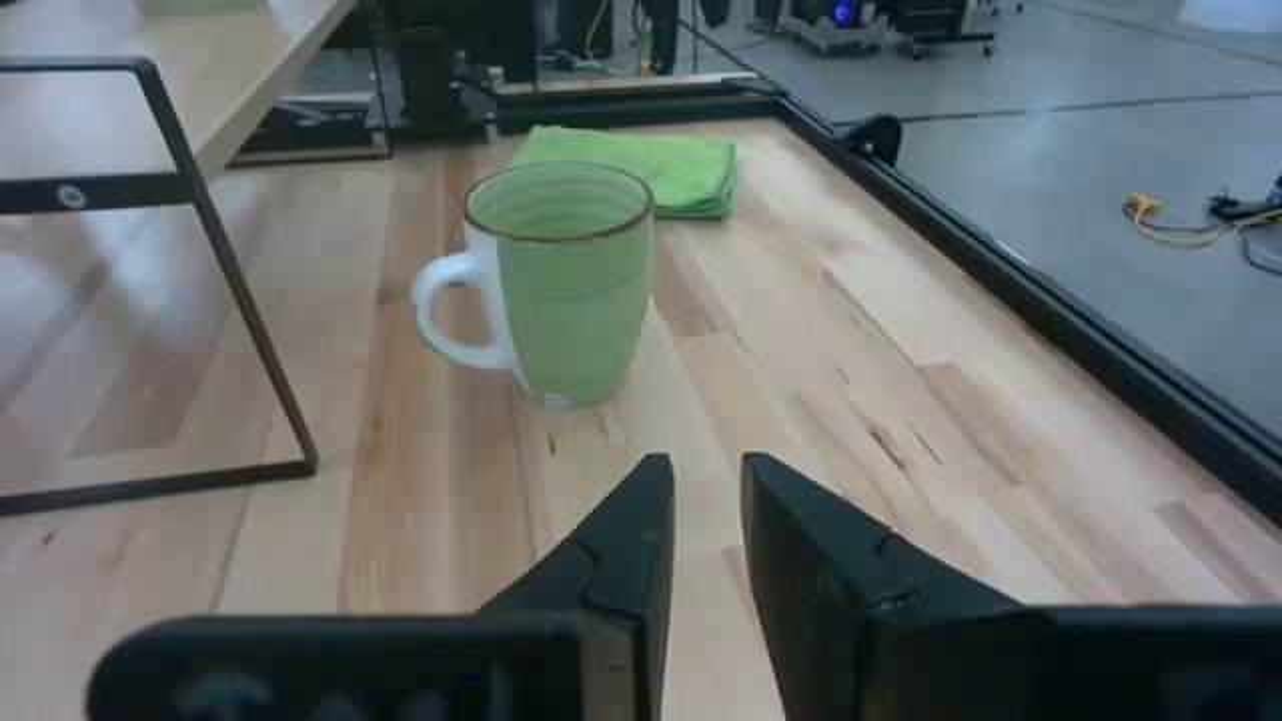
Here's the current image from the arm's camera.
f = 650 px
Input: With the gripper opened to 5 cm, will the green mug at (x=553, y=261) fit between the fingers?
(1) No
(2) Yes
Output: (1)
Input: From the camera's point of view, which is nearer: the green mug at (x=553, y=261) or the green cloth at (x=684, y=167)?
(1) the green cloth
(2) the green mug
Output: (2)
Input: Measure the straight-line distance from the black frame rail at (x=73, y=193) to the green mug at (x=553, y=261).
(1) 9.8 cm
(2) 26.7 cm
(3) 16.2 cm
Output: (3)
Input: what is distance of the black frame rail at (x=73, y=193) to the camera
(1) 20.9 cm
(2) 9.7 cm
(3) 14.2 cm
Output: (1)
